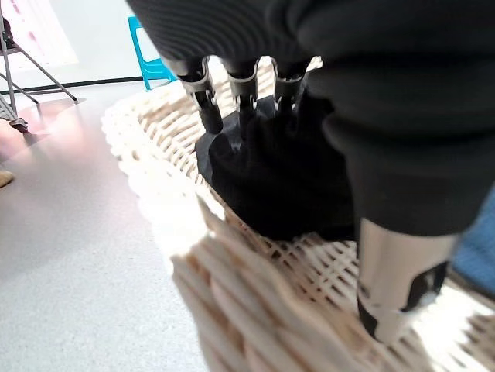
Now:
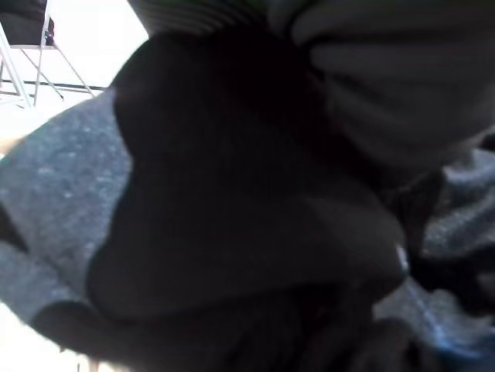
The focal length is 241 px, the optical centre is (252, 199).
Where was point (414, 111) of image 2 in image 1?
on the gripper
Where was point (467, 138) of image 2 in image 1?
on the gripper
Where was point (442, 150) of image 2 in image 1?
on the gripper
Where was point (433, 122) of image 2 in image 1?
on the gripper
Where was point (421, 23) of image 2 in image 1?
on the gripper
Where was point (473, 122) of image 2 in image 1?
on the gripper
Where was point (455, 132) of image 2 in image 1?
on the gripper
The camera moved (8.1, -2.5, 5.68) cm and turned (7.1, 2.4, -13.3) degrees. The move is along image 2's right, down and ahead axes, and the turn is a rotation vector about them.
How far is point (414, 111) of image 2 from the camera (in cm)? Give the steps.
Match in image 1: it moves with the camera, so can't triangulate
Depth ≈ 6.3 cm
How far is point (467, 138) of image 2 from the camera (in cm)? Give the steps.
Match in image 1: it moves with the camera, so can't triangulate
Depth ≈ 6.2 cm
